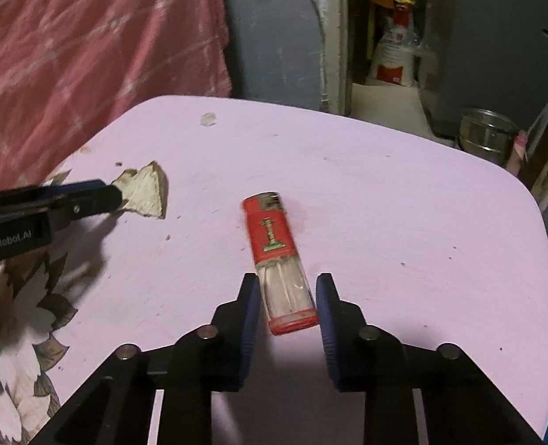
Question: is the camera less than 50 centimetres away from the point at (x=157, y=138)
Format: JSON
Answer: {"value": true}

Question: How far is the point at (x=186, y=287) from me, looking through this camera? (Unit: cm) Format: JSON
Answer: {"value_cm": 13.6}

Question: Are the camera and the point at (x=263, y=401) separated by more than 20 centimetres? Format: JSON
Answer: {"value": false}

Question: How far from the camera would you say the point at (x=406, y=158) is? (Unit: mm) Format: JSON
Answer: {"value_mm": 180}

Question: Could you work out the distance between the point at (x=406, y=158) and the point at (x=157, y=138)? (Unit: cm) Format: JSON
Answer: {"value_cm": 21.6}

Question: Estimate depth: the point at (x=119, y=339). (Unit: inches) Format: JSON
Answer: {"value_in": 4.6}

